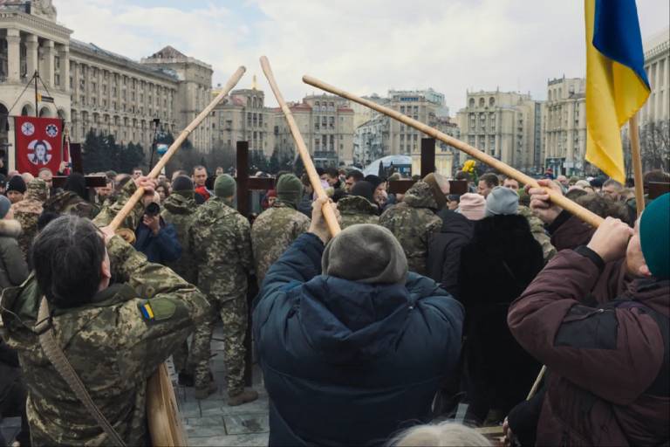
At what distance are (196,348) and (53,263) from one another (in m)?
3.72

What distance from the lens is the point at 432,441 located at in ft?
4.82

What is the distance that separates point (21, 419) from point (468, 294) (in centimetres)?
315

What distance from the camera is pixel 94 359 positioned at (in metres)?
2.52

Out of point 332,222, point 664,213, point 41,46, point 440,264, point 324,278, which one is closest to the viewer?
point 664,213

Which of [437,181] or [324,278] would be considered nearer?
[324,278]

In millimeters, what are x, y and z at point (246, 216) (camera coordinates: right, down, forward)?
(-829, -61, 6609)

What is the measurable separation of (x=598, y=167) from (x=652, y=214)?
1.09m

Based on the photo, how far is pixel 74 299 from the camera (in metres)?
2.54

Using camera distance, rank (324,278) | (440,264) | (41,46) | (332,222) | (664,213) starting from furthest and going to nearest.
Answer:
(41,46), (440,264), (332,222), (324,278), (664,213)

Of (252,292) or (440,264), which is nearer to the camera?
(440,264)

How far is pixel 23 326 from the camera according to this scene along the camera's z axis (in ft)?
8.62

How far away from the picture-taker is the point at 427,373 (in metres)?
2.39

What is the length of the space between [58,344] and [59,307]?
0.45 ft

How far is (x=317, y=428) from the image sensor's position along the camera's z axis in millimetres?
2408

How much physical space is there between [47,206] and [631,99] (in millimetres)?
4379

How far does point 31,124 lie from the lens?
10.9 m

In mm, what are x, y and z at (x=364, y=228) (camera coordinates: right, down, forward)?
(97, 16, 2354)

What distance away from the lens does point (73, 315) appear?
253 centimetres

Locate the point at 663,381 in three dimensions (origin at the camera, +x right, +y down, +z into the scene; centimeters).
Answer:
(90, 43, 193)

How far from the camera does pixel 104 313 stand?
2.55m

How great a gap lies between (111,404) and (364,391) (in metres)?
1.00

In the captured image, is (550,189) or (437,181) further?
(437,181)
